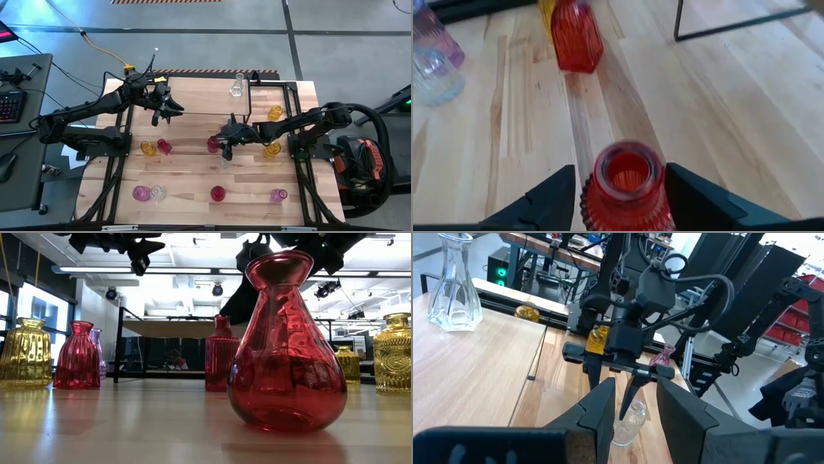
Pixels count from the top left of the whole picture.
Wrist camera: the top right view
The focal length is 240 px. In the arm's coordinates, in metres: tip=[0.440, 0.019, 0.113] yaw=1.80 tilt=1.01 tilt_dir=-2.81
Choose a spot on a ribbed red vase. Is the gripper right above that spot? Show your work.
Ribbed red vase: at (628, 198)
Spot straight below the gripper: (621, 173)
Offset right in the picture ≈ 0.002 m
Offset up in the picture ≈ -0.013 m
Picture right, in the arm's axes = (cos(yaw), sin(yaw)) = (cos(1.80), sin(1.80)) = (-0.227, 0.974)
Picture up, in the arm's axes = (-sin(yaw), cos(yaw)) = (-0.974, -0.227)
Move = offset right × picture right + offset up × picture up = 0.002 × (-0.227, 0.974) + (-0.013) × (-0.974, -0.227) = (0.012, 0.005) m
Goal = tip + move = (0.440, 0.019) + (0.012, 0.005) = (0.452, 0.024) m
Distance to move = √(0.012² + 0.005²) = 0.013 m
Lined up (within 0.02 m)? 0.013 < 0.02, so yes
